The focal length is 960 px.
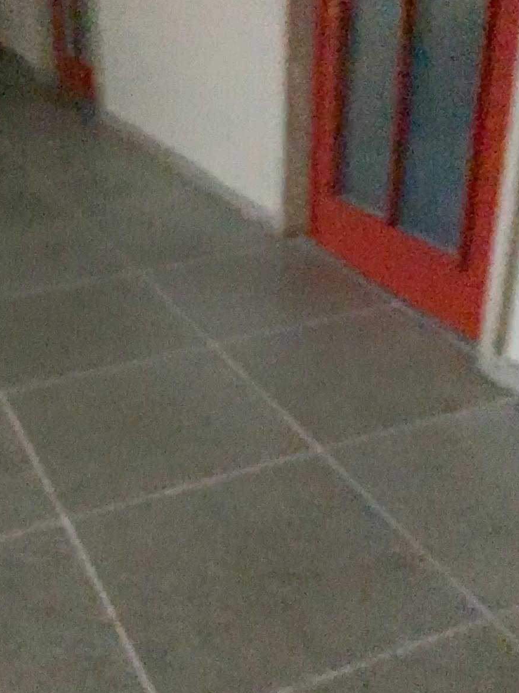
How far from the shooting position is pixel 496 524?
7.25 feet

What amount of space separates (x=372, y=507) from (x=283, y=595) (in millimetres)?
378

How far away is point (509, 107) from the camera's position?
104 inches

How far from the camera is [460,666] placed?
1.82 meters

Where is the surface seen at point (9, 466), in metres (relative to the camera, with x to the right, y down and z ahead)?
(-0.64, 0.31, 2.40)

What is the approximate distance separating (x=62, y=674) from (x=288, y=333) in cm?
156

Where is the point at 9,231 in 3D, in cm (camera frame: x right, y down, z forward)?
(-105, -48, 396)

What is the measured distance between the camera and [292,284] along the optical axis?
137 inches

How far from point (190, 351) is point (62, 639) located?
1273 millimetres

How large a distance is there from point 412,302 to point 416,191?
50cm

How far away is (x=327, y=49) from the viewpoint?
3.50 m

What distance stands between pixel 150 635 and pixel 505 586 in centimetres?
74

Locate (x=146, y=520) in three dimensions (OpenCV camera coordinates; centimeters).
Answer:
(-26, 40, 221)

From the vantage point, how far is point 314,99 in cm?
359

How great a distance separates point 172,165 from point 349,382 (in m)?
2.32

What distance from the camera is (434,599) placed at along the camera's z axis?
1974 millimetres

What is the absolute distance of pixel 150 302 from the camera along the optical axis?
3327 mm

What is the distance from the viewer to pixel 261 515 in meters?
2.24
